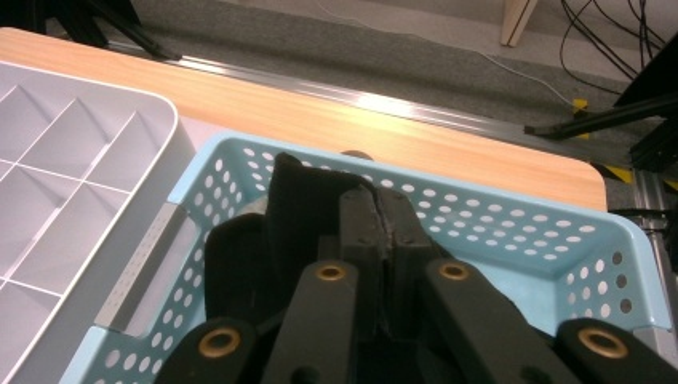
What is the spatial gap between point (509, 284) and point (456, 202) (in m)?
0.092

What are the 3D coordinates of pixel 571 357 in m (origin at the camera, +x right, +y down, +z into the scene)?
(0.036, 0.025, 0.053)

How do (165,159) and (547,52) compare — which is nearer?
(165,159)

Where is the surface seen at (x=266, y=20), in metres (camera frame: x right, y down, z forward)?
(-0.313, -0.748, 1.506)

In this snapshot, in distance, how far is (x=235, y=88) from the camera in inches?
16.24

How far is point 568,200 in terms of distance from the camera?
334 millimetres

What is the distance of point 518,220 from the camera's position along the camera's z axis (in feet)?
0.786

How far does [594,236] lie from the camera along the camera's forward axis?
23.0 cm

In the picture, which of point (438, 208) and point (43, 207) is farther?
point (43, 207)

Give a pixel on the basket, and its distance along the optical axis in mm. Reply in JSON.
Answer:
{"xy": [512, 216], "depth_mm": 239}

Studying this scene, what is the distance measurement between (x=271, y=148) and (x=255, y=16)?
150.2 centimetres

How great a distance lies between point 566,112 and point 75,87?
1.426m

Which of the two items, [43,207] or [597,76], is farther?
[597,76]

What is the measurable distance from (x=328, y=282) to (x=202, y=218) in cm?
20.5

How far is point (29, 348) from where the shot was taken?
0.602 feet

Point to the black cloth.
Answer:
(299, 192)

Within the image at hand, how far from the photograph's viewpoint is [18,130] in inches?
12.74

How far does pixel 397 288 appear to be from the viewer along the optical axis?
79 mm

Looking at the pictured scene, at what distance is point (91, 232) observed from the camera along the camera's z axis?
282 mm
